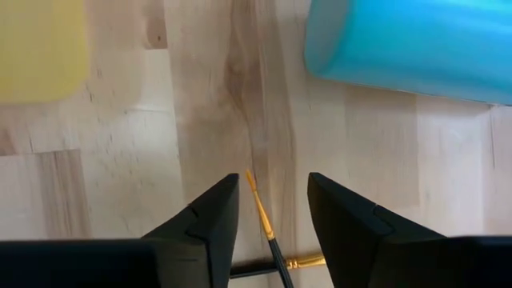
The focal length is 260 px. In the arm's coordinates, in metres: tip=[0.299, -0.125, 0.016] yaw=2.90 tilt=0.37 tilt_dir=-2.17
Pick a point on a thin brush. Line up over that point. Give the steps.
Thin brush: at (262, 210)
Going straight down, the gripper lands at: (268, 177)
Error right in the image ≈ -0.004 m
Error up in the image ≈ -0.016 m
Image right, in the arm's axes = (cos(yaw), sin(yaw)) = (cos(2.90), sin(2.90)) = (-0.971, 0.239)
Image up, in the arm's axes = (-sin(yaw), cos(yaw)) = (-0.239, -0.971)
Move = error right × image right + error up × image up = -0.004 × (-0.971, 0.239) + (-0.016) × (-0.239, -0.971) = (0.008, 0.015) m
Target = tip + move = (0.299, -0.125) + (0.008, 0.015) = (0.307, -0.110) m
Distance to move = √(0.008² + 0.015²) = 0.017 m
Lined up to begin with (within 0.02 m)? 0.017 < 0.02, so yes
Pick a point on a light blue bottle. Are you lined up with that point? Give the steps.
Light blue bottle: at (408, 44)
Going straight down, the gripper lands at: (268, 177)
Error right in the image ≈ 0.042 m
Error up in the image ≈ 0.054 m
Image right, in the arm's axes = (cos(yaw), sin(yaw)) = (cos(2.90), sin(2.90)) = (-0.971, 0.239)
Image up, in the arm's axes = (-sin(yaw), cos(yaw)) = (-0.239, -0.971)
Move = error right × image right + error up × image up = 0.042 × (-0.971, 0.239) + 0.054 × (-0.239, -0.971) = (-0.054, -0.042) m
Target = tip + move = (0.299, -0.125) + (-0.054, -0.042) = (0.245, -0.167) m
Distance to move = √((-0.054)² + (-0.042)²) = 0.068 m
Lined up (within 0.02 m)? 0.068 ≥ 0.02, so no
